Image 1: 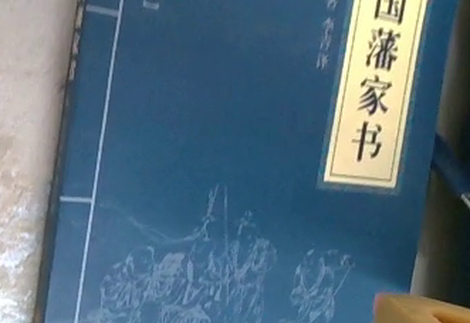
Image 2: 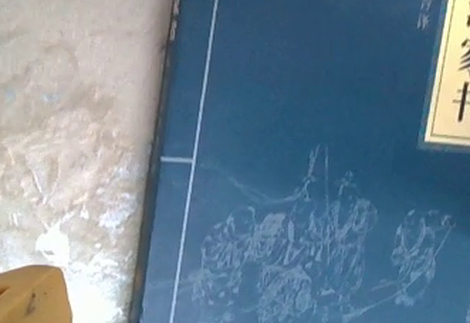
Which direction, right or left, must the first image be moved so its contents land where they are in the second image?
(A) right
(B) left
A
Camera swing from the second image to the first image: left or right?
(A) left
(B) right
B
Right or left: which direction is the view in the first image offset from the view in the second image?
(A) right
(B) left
A
